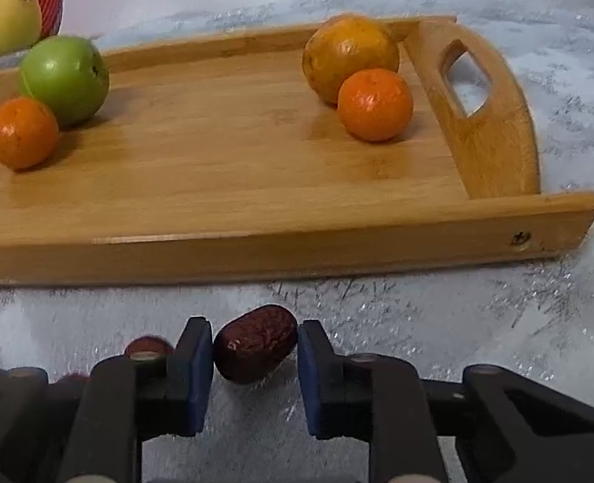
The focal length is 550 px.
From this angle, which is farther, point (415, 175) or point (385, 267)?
point (415, 175)

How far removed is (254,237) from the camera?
0.632ft

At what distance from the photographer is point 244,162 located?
0.873 ft

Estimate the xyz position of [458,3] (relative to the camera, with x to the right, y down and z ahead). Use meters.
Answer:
(0.166, -0.235, 0.505)

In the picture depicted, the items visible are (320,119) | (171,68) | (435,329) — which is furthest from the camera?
(171,68)

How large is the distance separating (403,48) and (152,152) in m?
0.198

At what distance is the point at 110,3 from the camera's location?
67.4cm

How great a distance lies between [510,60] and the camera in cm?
36.8

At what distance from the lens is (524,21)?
47.4 cm

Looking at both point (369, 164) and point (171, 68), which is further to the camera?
point (171, 68)

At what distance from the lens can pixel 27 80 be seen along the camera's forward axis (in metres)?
0.297

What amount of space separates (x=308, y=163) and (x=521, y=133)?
99mm

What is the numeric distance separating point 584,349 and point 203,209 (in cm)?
16.4

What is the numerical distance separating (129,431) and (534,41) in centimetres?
45.2

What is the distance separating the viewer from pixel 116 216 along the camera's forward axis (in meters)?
0.242

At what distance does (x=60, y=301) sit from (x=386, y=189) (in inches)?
5.70

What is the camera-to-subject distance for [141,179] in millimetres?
265

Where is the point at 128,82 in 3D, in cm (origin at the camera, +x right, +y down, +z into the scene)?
(-12.3, -11.6, 38.3)

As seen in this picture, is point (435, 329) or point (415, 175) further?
point (415, 175)

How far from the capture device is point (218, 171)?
264mm

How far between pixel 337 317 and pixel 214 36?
0.924 feet

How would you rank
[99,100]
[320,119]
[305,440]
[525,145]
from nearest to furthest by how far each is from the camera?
1. [305,440]
2. [525,145]
3. [320,119]
4. [99,100]

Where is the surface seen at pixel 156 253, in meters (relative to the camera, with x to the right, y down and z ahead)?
(-0.051, 0.005, 0.199)
